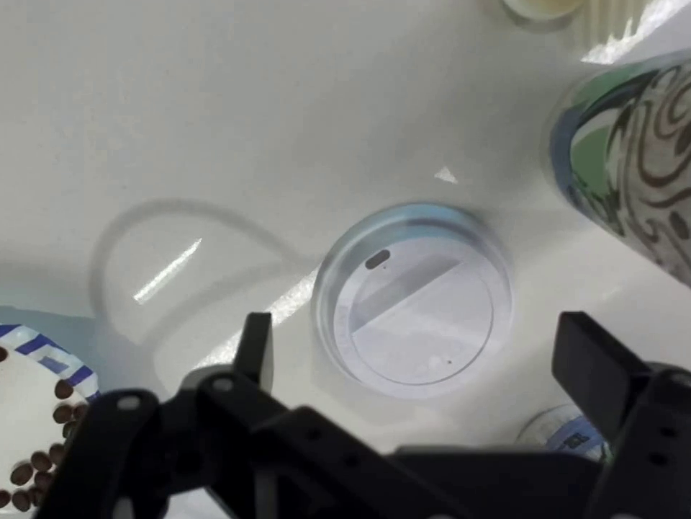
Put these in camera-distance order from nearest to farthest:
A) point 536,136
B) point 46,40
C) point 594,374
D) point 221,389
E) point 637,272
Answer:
point 221,389 < point 594,374 < point 46,40 < point 536,136 < point 637,272

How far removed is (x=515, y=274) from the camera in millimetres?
243

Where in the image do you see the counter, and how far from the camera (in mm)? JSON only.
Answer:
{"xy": [256, 122], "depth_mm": 211}

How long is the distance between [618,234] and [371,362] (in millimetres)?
120

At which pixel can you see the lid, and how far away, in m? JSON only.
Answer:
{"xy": [415, 306], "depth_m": 0.243}

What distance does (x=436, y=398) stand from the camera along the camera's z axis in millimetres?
260

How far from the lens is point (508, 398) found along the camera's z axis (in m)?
0.263

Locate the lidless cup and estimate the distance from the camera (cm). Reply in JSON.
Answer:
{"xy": [668, 166], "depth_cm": 13.8}

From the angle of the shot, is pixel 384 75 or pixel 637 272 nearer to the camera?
pixel 384 75

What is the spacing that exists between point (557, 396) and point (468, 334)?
0.059 metres

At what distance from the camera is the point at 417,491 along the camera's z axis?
0.248 ft

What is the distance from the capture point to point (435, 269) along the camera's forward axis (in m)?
0.238

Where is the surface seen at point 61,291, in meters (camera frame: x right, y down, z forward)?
(-0.124, 0.014, 0.224)

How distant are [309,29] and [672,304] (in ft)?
0.673

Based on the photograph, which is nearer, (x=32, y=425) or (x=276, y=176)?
(x=276, y=176)

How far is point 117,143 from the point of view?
8.18 inches

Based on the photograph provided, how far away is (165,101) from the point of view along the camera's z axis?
0.205m

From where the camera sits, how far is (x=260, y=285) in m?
0.232

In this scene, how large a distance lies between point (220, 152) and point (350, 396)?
0.129 metres

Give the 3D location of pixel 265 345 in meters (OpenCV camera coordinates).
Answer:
(-0.021, 0.022, 0.135)
